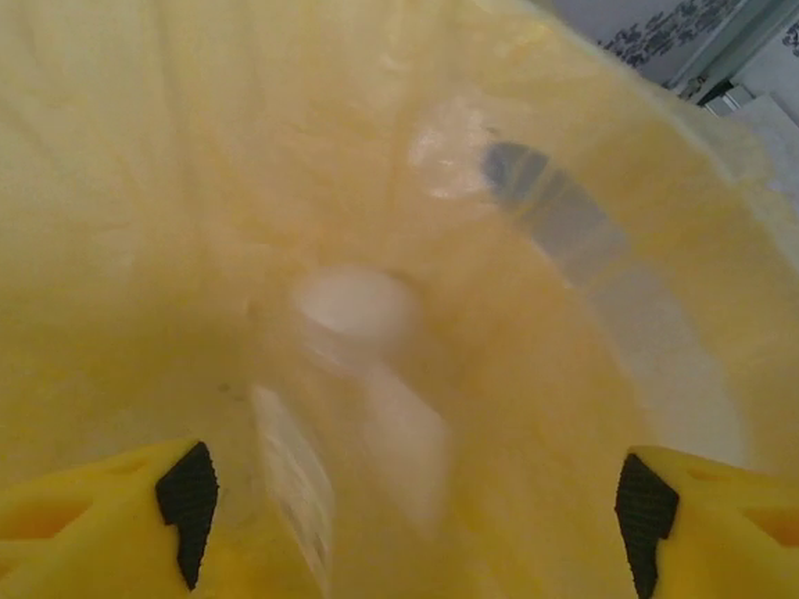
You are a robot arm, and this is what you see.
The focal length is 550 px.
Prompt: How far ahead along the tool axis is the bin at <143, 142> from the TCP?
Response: About 9.6 cm.

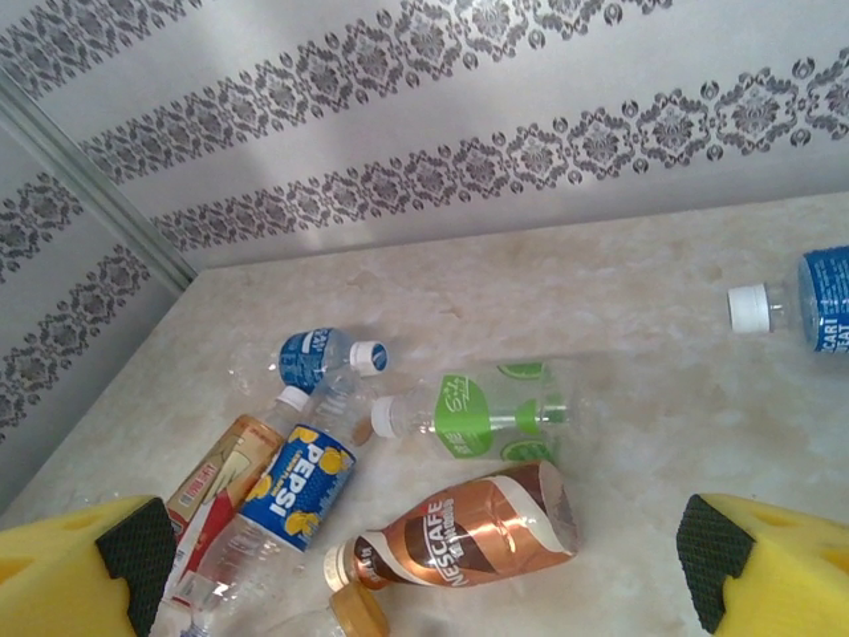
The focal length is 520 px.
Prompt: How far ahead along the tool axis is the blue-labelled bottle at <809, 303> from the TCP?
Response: About 20.9 cm.

